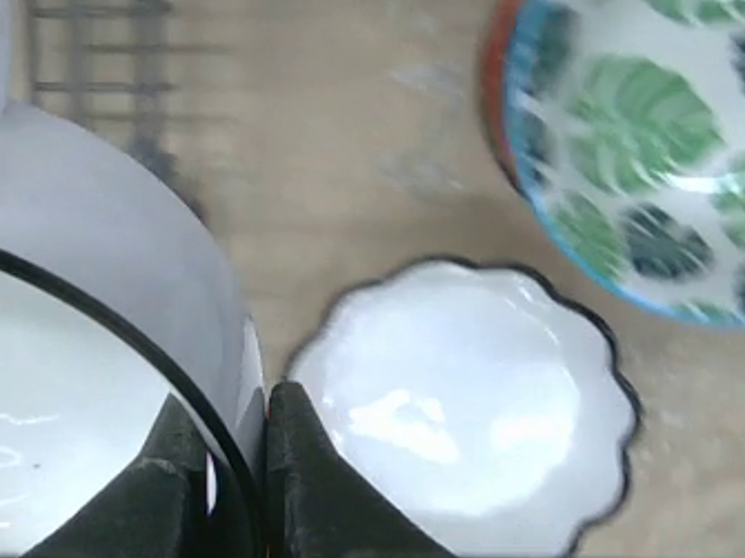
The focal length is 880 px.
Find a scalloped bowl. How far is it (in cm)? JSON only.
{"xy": [470, 394], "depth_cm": 38.3}
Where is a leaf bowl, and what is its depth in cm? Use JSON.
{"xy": [723, 78], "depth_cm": 26.0}
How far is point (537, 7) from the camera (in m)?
0.225
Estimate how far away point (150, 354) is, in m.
0.102
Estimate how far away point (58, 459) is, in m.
0.162
